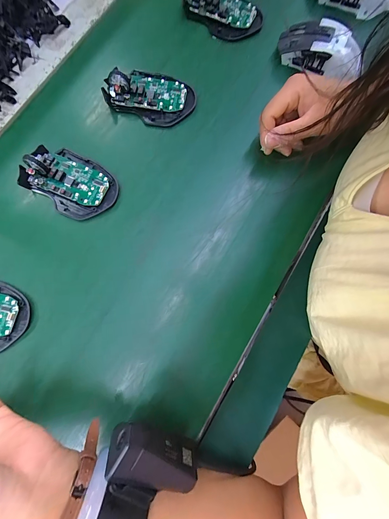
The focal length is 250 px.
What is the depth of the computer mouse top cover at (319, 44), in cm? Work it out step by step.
Endpoints: (277, 49), (360, 49)
True size ≈ 10.7 cm
Size in pixels = 360 - 277 = 83 px
Distance from the camera = focal length · true size / size in pixels = 250 · 10.7 / 83 = 32.2 cm
